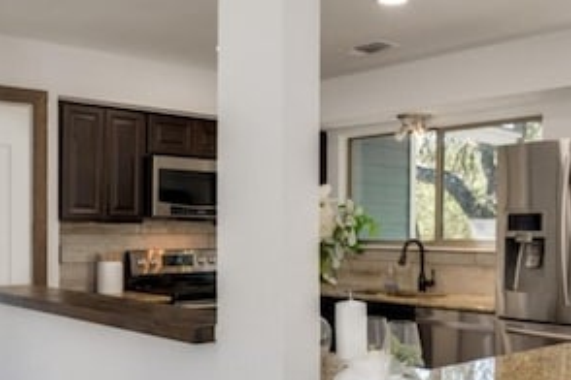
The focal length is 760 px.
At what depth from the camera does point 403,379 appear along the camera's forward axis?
1706 millimetres

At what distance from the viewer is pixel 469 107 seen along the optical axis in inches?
193

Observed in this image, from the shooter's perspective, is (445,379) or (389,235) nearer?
(445,379)

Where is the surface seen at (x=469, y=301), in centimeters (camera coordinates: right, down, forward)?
(113, 69, 466)

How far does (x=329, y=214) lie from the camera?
1896 mm

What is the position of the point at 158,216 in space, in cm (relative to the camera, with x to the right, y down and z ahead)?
(-85, 18, 501)

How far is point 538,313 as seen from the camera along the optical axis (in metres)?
3.81

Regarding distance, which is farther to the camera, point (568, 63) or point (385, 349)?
point (568, 63)

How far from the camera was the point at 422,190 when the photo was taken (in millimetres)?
5551

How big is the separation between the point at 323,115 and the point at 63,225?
2.06 m

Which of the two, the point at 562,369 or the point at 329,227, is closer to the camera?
the point at 329,227

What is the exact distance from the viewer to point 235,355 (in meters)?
1.79

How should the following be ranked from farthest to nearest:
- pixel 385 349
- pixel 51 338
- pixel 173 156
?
pixel 173 156
pixel 51 338
pixel 385 349

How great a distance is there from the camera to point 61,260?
185 inches

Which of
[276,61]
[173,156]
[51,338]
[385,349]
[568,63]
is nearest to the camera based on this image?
[276,61]

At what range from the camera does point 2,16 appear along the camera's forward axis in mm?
3987

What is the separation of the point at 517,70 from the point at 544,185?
0.89 metres

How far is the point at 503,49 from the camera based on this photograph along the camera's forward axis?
4.46 meters

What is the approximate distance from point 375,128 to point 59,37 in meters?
2.49

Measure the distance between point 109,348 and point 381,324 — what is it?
825 mm

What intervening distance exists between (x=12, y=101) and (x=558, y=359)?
10.8 feet

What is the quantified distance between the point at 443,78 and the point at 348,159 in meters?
1.46

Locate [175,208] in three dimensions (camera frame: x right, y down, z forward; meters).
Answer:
(-0.74, 0.13, 5.10)
